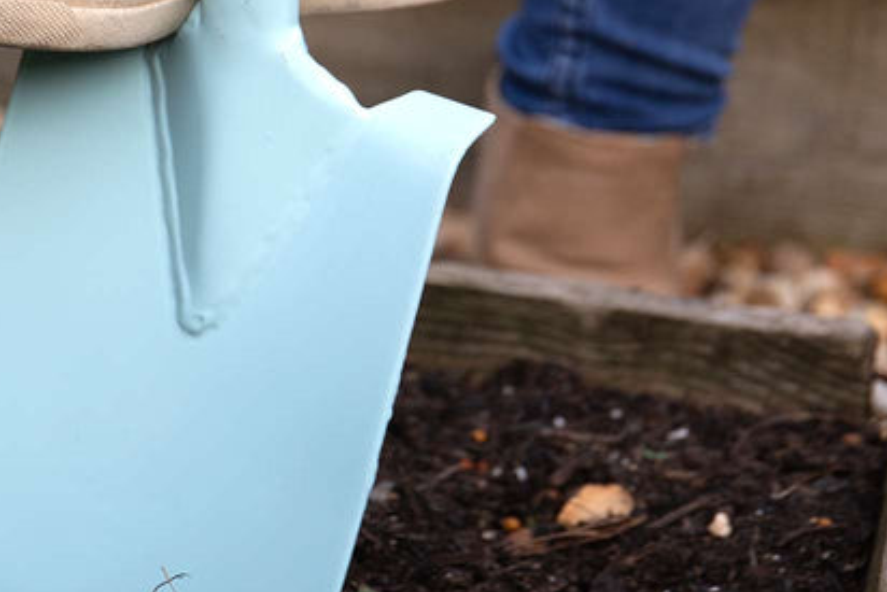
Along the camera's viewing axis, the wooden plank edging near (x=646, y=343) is 52.8 in out.
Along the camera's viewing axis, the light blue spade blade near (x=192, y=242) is 45.1 in out.
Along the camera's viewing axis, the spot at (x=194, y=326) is 44.8 in out.
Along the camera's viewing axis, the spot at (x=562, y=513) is 49.2 in out.
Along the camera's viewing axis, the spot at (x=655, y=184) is 57.3 in out.
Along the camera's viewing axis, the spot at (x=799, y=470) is 50.4 in out.
